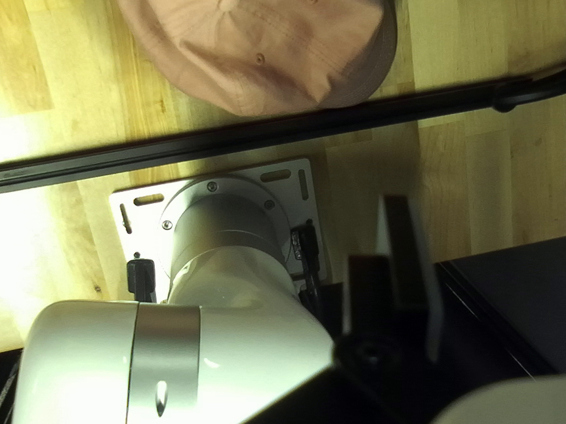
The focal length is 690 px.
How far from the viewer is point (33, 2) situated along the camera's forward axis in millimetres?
595

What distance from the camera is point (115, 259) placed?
67.2 centimetres

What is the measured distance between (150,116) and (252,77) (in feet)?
0.524

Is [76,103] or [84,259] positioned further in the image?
[84,259]

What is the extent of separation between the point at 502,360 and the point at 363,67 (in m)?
0.573

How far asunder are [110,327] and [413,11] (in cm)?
41.9

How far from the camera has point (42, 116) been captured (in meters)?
0.624

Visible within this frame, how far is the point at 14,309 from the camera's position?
26.60 inches

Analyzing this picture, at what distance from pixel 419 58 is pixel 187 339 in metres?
0.393

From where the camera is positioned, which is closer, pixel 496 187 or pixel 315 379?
pixel 315 379

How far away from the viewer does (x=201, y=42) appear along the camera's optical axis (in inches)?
19.05

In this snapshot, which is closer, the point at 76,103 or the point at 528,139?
the point at 76,103

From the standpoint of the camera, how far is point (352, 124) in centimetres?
64.3

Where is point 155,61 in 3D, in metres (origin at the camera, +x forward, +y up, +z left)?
(0.514, 0.108, 0.092)

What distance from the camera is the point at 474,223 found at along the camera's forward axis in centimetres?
70.5

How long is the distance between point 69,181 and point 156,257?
106 millimetres

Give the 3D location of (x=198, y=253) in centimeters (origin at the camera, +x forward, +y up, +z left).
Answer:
(48.0, -2.9, 5.8)

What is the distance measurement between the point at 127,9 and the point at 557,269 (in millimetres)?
579

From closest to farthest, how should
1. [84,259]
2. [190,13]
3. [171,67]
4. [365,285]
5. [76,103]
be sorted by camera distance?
[365,285] → [190,13] → [171,67] → [76,103] → [84,259]

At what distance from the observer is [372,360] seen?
0.099 metres

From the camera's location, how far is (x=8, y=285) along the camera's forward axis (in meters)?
0.668

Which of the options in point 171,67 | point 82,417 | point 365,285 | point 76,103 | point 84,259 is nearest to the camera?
point 365,285

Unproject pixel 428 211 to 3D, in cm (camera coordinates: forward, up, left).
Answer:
(69.4, 0.0, -14.7)
